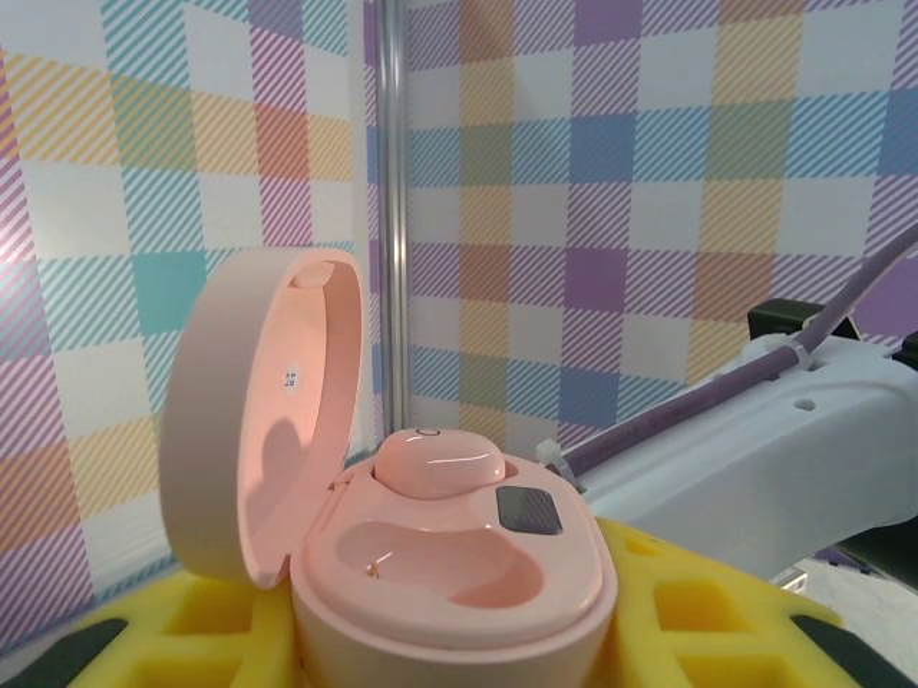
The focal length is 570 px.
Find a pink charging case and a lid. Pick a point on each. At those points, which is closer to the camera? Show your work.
Pink charging case: pixel (474, 637), depth ≈ 5.3 cm
Lid: pixel (266, 409), depth ≈ 8.2 cm
Depths: 5.3 < 8.2
Answer: pink charging case
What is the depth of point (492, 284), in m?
0.88
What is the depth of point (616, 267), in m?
0.78
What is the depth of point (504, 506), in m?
0.08
